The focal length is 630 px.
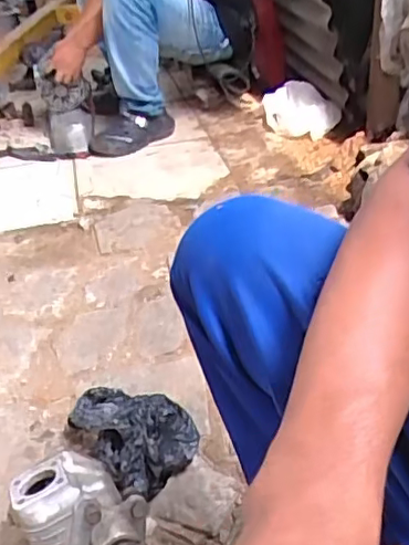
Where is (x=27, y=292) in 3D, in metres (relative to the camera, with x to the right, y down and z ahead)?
(-0.347, 0.041, 1.247)

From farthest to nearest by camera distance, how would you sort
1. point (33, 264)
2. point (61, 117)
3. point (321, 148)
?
point (61, 117)
point (321, 148)
point (33, 264)

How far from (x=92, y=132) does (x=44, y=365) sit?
96.8 centimetres

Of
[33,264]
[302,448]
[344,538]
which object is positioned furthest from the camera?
[33,264]

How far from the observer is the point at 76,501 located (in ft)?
2.122

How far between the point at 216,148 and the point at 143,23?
0.374 meters

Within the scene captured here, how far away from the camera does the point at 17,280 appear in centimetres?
129.1

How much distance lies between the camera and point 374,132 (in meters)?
1.549

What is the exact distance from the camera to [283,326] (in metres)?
0.400

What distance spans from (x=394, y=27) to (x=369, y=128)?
23.3cm

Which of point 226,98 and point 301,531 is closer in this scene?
point 301,531

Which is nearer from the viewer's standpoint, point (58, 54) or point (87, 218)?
point (87, 218)

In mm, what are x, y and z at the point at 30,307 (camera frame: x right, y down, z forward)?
(-329, 68, 1201)

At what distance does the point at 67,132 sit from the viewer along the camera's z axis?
1.858 metres

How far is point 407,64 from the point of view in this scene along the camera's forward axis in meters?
1.466

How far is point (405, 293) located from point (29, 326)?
94.1 cm

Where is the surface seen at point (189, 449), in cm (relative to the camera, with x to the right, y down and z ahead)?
(-2.0, 23.4, 81.5)

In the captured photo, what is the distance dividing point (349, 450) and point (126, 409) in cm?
65.2

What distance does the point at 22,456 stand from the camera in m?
0.875

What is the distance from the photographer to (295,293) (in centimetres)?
39.7

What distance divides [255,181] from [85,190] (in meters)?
0.434

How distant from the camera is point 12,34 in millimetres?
2625

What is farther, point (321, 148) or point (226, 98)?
point (226, 98)
